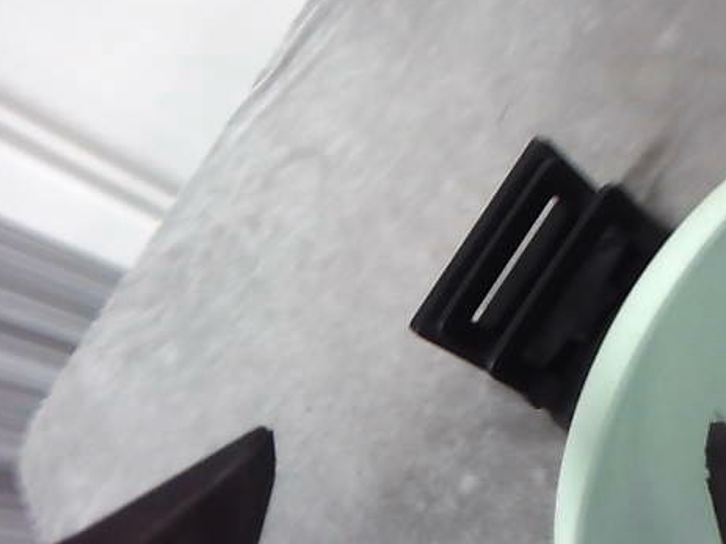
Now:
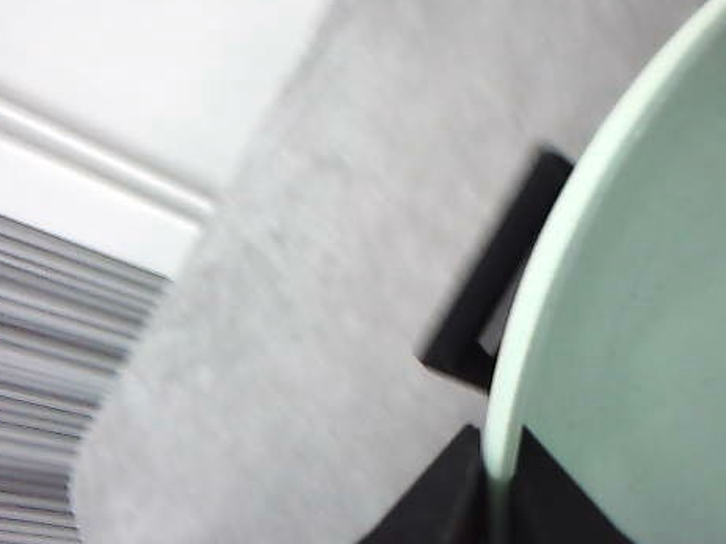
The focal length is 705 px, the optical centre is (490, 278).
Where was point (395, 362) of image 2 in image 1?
[374, 339]
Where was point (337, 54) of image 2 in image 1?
[317, 48]
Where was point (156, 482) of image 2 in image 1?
[114, 458]
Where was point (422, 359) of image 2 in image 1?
[418, 327]
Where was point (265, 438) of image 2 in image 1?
[236, 413]
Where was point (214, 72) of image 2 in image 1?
[170, 61]
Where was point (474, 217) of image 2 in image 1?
[455, 207]
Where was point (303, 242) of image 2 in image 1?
[278, 226]
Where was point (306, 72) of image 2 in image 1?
[284, 64]
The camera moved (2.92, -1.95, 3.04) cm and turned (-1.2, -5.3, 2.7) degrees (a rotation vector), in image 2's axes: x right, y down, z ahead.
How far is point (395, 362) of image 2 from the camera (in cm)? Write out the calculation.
In image 1: (374, 339)
Lens distortion: small
Corrected for the turn = (374, 339) rotated by (1.2, 5.3, -2.7) degrees = (443, 327)
Disparity in x = 443 - 395 = 48 px
Pixels from centre = 443 - 490 = -47 px
Depth = (focal length * move right - pixels from centre * move ahead) / disparity = (705 * 2.92 - (-47) * 3.04) / 48 = (2058.6 - (-142.88)) / 48 = 2201.48 / 48 = 45.9 cm
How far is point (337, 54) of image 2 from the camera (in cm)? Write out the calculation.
In image 1: (317, 48)
Lens distortion: small
Corrected for the turn = (317, 48) rotated by (1.2, 5.3, -2.7) degrees = (373, 43)
Disparity in x = 373 - 337 = 36 px
Pixels from centre = 373 - 490 = -117 px
Depth = (focal length * move right - pixels from centre * move ahead) / disparity = (705 * 2.92 - (-117) * 3.04) / 36 = (2058.6 - (-355.68)) / 36 = 2414.28 / 36 = 67.1 cm
